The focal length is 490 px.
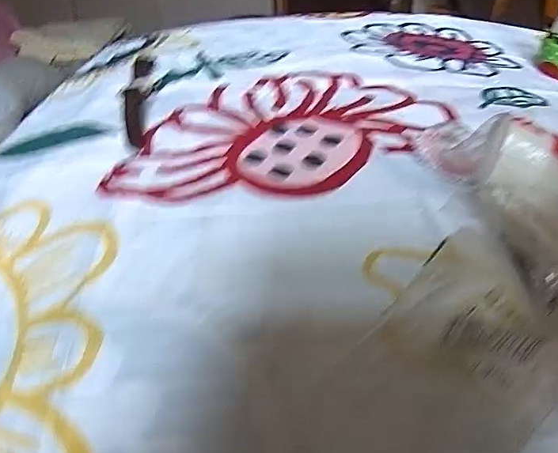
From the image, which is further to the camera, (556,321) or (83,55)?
(83,55)

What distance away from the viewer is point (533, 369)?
13.9 centimetres

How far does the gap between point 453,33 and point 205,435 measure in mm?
459

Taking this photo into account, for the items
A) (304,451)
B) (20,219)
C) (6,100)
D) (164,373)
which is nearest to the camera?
(304,451)

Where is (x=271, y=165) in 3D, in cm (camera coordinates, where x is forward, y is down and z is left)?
(24.8, -3.1, 0.4)

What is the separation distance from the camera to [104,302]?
18.2cm

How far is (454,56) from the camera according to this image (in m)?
0.395

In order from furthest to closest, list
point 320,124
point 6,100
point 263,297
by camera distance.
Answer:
point 6,100
point 320,124
point 263,297

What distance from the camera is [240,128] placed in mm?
285

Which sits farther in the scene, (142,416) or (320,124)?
(320,124)

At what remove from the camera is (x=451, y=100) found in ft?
1.012

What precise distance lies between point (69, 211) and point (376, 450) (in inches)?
7.57

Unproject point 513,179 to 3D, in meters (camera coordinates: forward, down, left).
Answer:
(0.191, -0.024, -0.097)

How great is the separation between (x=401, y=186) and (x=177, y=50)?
32.0 centimetres

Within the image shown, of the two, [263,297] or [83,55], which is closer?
[263,297]

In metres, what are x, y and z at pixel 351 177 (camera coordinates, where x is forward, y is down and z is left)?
(0.233, -0.024, -0.034)

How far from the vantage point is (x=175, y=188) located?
0.241 metres

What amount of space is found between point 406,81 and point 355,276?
21.1 cm

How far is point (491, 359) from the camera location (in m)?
0.144

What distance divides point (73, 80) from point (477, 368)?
44.2 cm

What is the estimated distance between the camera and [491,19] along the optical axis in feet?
5.365

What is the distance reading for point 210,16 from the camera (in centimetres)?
334.7

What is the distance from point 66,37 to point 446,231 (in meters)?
2.270
